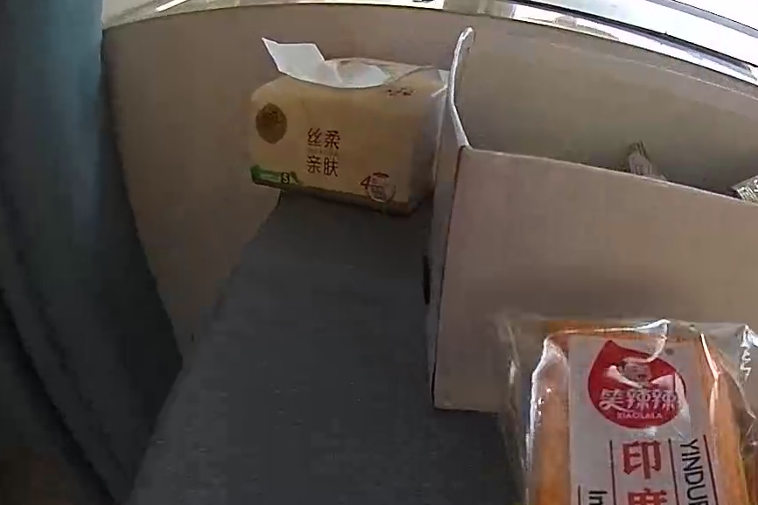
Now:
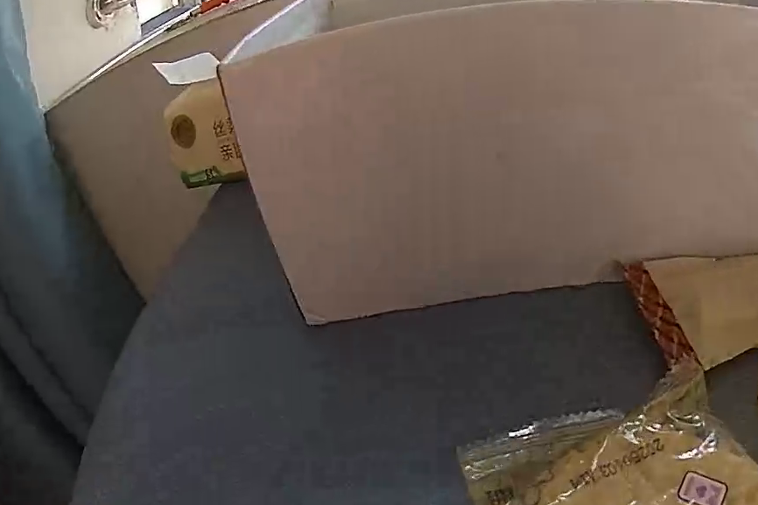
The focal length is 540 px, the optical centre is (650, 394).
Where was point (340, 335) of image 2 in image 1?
[461, 428]
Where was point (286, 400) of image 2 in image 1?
[408, 488]
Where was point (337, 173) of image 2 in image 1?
[527, 289]
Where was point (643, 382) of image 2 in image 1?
out of view
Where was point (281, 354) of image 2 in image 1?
[393, 433]
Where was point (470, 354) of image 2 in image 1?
hidden
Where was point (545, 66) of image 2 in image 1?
[747, 256]
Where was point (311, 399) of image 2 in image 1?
[438, 493]
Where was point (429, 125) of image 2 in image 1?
[632, 276]
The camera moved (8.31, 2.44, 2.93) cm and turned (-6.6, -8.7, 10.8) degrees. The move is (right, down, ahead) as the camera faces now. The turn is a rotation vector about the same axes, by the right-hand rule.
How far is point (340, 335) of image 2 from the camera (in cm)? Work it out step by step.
In image 1: (461, 428)
Lens distortion: too large to triangulate
Estimated depth: about 19.3 cm
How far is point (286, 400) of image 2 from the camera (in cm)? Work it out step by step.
In image 1: (408, 488)
Lens distortion: too large to triangulate
Estimated depth: about 17.1 cm
